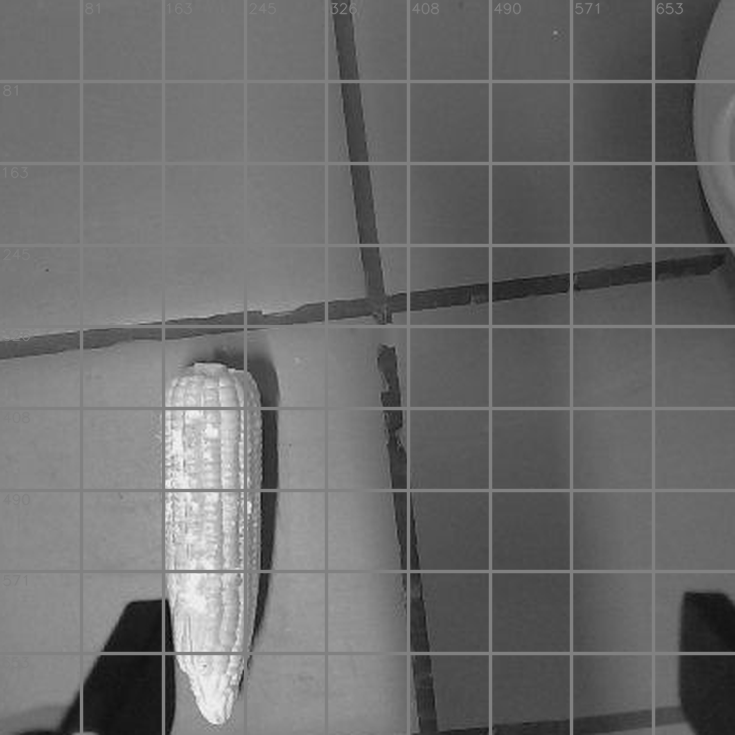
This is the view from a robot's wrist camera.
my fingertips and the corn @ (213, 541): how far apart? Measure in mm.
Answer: 259 millimetres.
